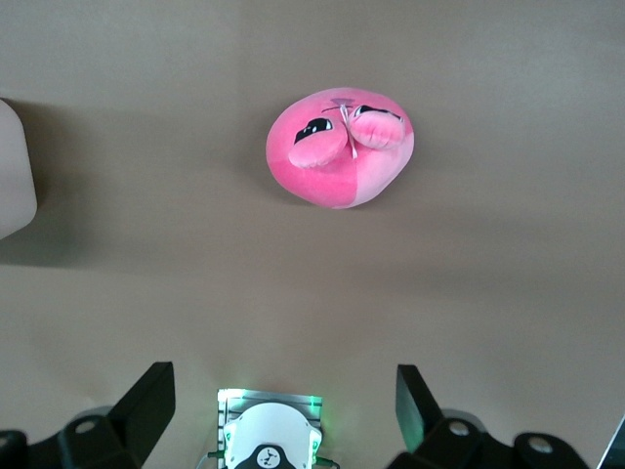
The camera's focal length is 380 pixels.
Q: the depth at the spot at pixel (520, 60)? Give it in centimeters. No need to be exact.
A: 52 cm
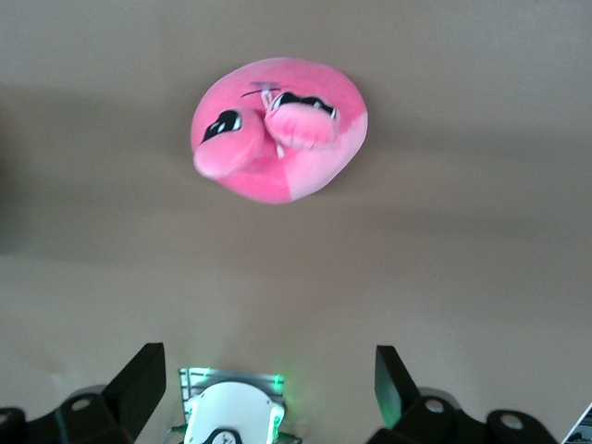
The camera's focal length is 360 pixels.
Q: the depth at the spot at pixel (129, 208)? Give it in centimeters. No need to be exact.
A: 52 cm
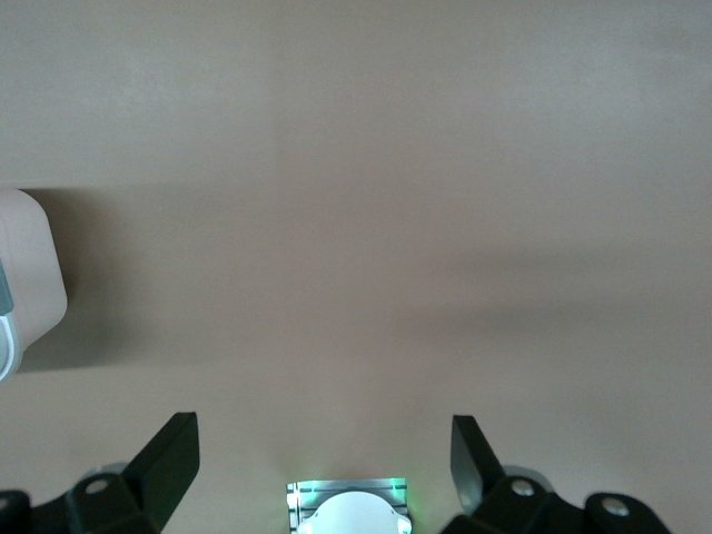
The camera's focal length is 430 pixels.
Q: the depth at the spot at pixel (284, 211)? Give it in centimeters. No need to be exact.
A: 58 cm
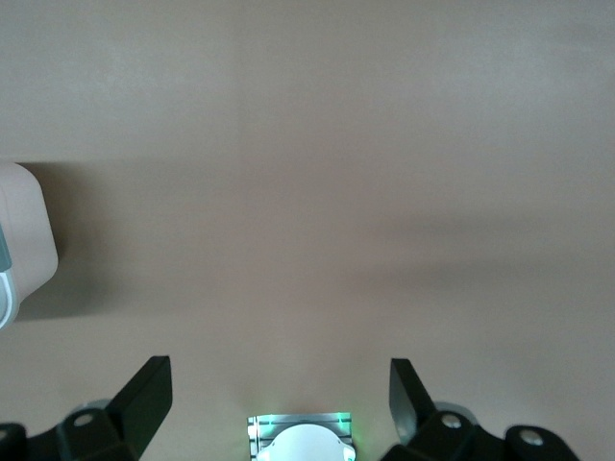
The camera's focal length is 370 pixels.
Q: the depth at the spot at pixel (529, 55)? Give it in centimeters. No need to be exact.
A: 55 cm
